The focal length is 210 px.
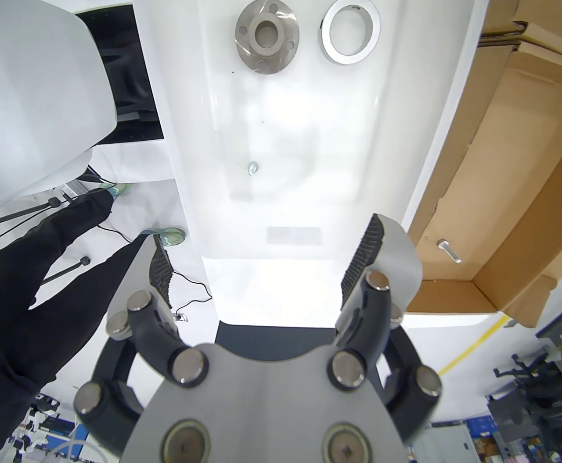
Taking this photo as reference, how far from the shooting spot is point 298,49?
0.19 metres

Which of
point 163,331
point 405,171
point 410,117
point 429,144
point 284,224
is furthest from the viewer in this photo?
point 284,224

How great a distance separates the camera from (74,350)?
1.925 ft

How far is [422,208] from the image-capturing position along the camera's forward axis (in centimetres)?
22.1

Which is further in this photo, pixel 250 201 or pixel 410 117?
pixel 250 201

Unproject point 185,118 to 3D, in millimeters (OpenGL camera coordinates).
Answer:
(-91, 111, -223)

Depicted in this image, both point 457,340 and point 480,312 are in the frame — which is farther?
point 457,340

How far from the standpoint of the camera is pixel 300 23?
0.17 m

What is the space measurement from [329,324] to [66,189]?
1341 mm

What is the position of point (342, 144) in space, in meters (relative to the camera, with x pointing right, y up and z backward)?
(0.080, 0.089, -0.234)

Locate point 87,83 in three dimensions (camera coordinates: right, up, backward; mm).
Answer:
(-220, 167, -239)

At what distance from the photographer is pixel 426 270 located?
1.115ft

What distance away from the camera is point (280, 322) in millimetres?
445

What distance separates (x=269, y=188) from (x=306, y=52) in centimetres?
14.6

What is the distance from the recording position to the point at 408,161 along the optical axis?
0.24 m

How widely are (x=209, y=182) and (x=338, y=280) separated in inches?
10.55

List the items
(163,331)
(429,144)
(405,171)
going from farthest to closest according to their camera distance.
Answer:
(405,171) → (429,144) → (163,331)

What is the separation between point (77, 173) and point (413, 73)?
0.44m

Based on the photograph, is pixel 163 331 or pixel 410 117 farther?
pixel 410 117

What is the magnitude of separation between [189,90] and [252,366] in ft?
0.79

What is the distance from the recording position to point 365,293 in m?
0.08

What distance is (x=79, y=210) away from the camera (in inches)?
33.68

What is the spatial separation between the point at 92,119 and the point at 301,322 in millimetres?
486
